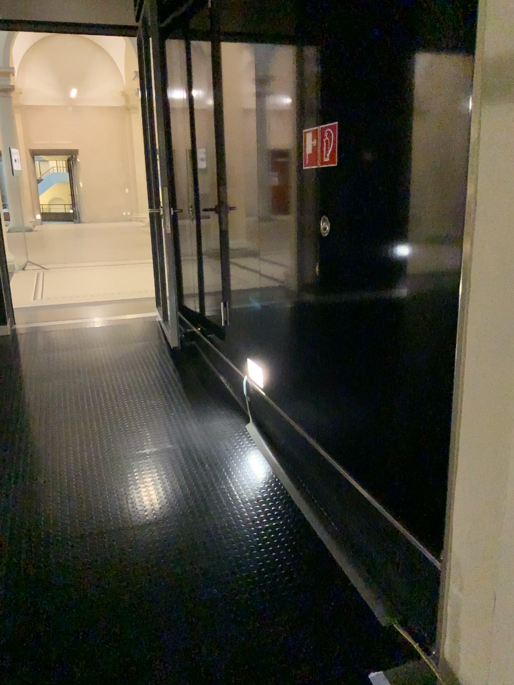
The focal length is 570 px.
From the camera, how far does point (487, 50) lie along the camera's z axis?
4.40 ft

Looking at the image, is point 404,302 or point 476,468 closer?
point 476,468

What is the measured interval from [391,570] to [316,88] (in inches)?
70.2

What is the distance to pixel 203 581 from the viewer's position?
2111 millimetres

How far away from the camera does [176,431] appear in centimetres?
325

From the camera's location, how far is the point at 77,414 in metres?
3.47

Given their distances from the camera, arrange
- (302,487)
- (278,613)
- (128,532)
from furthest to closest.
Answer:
(302,487) > (128,532) > (278,613)

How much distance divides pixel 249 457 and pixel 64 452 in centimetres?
97

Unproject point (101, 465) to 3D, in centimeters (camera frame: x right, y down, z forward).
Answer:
(-78, 66, 288)

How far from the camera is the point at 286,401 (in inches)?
115

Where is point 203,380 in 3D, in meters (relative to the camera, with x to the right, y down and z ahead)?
(-0.37, 0.32, 4.01)

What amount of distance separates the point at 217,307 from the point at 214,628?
9.44ft

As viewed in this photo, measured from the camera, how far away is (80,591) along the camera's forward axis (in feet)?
6.80

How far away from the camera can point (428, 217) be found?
158 centimetres

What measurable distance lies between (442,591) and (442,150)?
4.24 feet

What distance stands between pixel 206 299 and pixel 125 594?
2824mm

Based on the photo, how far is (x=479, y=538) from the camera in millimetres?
1570

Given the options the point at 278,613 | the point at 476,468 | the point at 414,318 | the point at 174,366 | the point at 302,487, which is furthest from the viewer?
the point at 174,366

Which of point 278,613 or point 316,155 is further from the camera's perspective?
point 316,155

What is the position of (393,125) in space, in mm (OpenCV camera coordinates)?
(414, -630, 1716)

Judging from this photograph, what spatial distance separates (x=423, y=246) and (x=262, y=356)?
1773mm

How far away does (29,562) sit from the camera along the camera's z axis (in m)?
2.21

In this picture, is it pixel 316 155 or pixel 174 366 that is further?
pixel 174 366
